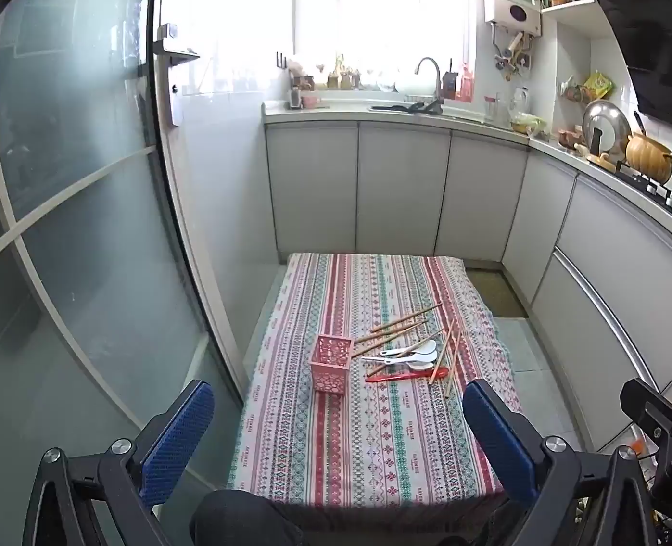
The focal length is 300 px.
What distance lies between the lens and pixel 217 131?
29.94 inches

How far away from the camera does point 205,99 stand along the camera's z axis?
0.650 meters

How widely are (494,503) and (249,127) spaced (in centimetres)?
136.2

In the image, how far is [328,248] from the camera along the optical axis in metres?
1.508

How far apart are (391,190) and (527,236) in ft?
2.265

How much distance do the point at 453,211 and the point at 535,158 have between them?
19.59 inches

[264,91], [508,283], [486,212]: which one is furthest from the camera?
[508,283]

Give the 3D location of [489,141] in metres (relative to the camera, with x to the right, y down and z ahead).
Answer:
(0.691, -0.615, 1.118)

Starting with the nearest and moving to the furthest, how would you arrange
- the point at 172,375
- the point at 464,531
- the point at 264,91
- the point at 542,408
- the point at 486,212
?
1. the point at 172,375
2. the point at 464,531
3. the point at 542,408
4. the point at 264,91
5. the point at 486,212

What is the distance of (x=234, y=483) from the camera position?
1.334 ft

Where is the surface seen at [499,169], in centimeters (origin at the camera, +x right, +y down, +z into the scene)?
(76.2, -50.7, 118.4)

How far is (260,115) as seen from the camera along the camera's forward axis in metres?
1.094

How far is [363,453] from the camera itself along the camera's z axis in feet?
1.522

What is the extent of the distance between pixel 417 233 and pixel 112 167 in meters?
1.335

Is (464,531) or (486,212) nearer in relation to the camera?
(464,531)

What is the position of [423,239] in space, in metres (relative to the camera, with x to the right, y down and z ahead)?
(0.435, -0.171, 1.436)

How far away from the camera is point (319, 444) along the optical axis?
1.576 ft

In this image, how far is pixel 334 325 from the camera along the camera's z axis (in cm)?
75.0

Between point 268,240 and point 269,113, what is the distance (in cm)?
60.0

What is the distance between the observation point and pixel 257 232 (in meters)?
1.209

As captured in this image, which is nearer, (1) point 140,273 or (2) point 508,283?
(1) point 140,273

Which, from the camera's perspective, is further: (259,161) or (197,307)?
(259,161)

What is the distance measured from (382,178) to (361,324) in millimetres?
780
